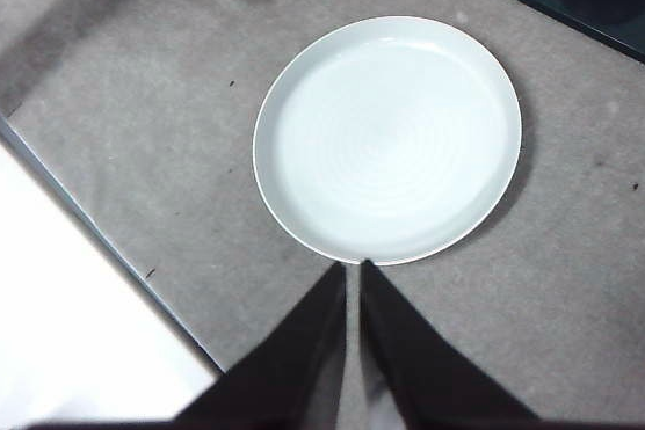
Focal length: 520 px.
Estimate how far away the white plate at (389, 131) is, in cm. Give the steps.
Physical size ≈ 18.4 cm
Opposite edges: (254, 140), (520, 140)
Size in the image = 520 − 254 = 266 px
Depth = focal length × physical size / size in the image = 520 × 18.4 / 266 = 36.0 cm
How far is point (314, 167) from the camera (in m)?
0.373
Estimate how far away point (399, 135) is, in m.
0.367
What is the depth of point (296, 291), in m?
0.347
